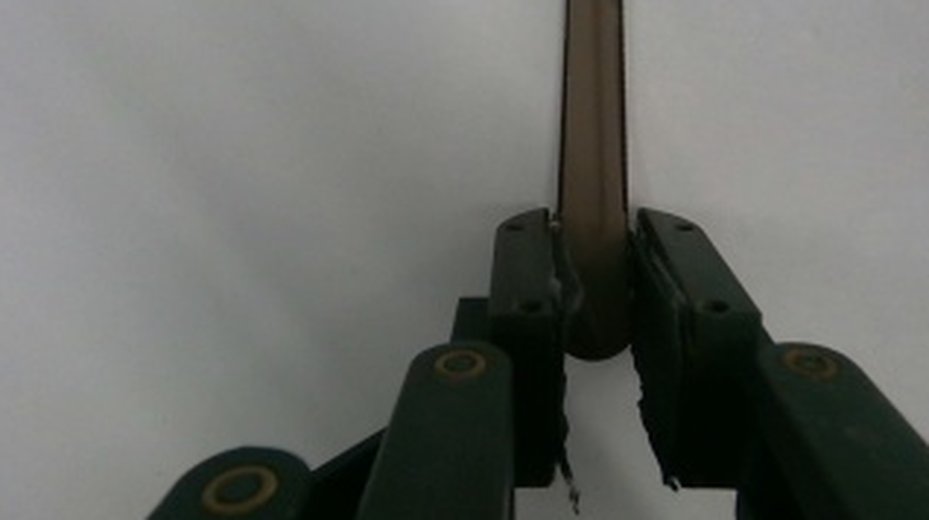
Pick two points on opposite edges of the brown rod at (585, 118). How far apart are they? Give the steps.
True span: about 1.0 cm
Endpoints: (562, 118), (623, 118)
Apparent span = 623 - 562 = 61 px
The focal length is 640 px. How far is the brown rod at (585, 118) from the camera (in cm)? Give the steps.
Depth = focal length * true span / apparent span = 640 * 1.0 / 61 = 10.5 cm
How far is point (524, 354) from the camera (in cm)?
7.6
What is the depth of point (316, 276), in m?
0.12
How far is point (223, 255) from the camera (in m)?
0.12
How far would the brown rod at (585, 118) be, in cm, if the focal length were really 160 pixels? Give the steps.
Depth = focal length * true span / apparent span = 160 * 1.0 / 61 = 2.6 cm
